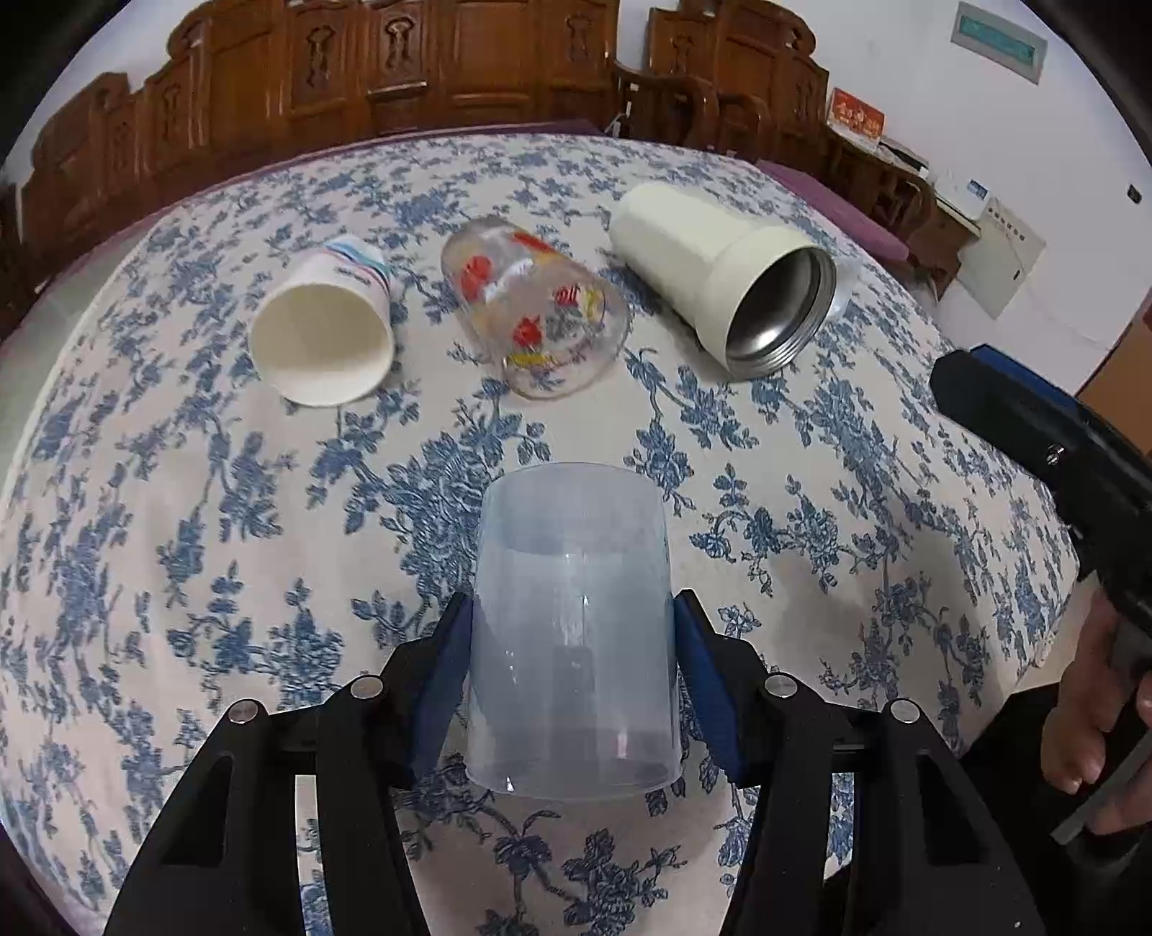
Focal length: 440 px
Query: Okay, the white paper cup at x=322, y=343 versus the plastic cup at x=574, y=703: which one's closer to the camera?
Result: The plastic cup.
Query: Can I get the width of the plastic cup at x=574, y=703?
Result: 5.1 cm.
